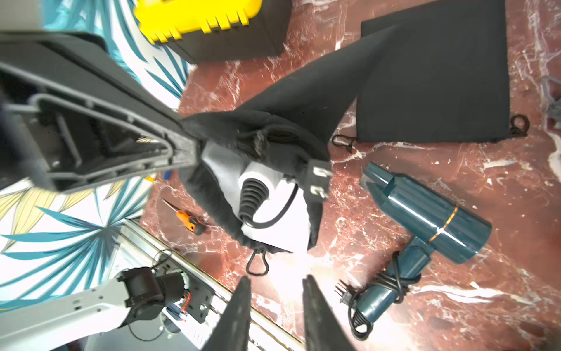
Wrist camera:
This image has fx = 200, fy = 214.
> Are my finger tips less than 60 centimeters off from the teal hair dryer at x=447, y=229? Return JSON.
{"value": true}
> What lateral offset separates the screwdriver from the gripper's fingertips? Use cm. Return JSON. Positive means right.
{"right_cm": -20.1}
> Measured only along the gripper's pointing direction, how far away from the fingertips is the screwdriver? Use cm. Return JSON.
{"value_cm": 30.9}
